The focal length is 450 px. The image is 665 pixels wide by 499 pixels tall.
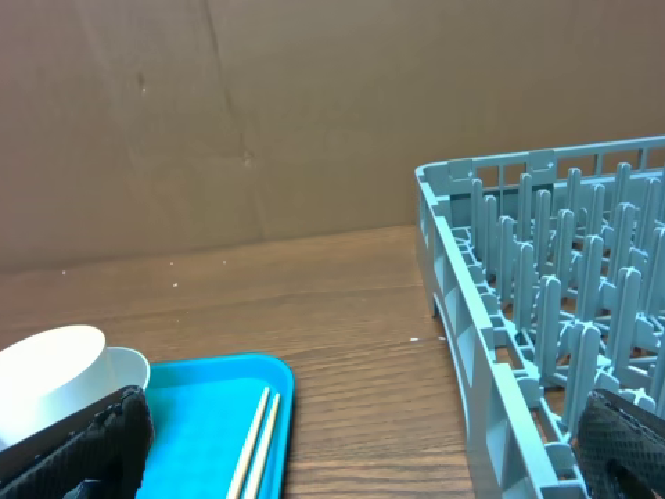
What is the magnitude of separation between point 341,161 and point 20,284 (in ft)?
1.552

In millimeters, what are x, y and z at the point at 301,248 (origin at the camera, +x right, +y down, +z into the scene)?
(-41, -1, 612)

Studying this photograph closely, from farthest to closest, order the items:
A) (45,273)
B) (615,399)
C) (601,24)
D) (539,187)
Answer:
(45,273) > (601,24) > (539,187) > (615,399)

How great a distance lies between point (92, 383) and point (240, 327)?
180 mm

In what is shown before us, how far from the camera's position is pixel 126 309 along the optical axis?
21.05 inches

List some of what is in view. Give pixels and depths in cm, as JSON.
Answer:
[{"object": "rack", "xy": [589, 345], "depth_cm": 22.5}]

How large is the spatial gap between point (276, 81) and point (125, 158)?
8.80 inches

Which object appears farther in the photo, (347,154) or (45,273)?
(45,273)

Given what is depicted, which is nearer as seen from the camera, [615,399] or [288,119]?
[615,399]

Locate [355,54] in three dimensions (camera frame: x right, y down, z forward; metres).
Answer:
(0.028, -0.231, 0.530)

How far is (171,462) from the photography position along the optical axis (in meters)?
0.321

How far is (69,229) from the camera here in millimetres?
647

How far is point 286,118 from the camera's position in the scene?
566 mm

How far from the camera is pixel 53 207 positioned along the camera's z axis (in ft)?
2.077

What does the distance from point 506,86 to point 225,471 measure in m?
0.507

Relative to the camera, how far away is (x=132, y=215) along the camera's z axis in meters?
0.633

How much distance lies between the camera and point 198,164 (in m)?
0.597

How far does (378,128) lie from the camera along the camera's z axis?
1.857 feet
